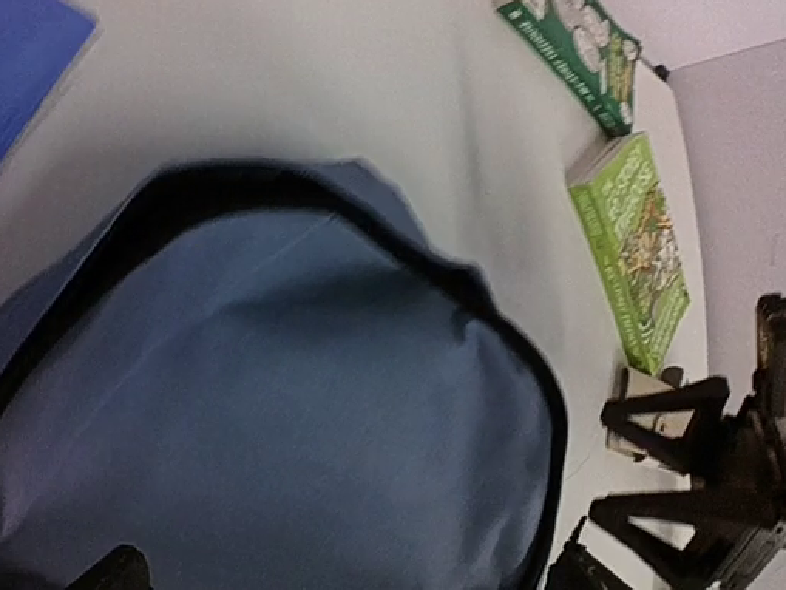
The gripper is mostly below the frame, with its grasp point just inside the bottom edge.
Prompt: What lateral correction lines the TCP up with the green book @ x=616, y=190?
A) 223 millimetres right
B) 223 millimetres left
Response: A) 223 millimetres right

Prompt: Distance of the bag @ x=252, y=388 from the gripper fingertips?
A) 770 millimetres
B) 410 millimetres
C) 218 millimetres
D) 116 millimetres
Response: D) 116 millimetres

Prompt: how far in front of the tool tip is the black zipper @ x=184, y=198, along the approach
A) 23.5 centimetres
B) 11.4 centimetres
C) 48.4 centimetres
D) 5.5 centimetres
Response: B) 11.4 centimetres

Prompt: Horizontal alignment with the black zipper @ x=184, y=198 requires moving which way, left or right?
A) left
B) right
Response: A) left

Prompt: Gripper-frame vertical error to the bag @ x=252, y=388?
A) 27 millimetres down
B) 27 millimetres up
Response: A) 27 millimetres down

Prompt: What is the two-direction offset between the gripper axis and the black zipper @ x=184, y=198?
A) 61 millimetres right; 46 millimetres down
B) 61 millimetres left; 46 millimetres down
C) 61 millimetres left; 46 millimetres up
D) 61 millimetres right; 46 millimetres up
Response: C) 61 millimetres left; 46 millimetres up

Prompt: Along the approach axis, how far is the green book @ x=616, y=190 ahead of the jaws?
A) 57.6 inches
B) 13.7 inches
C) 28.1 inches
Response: B) 13.7 inches

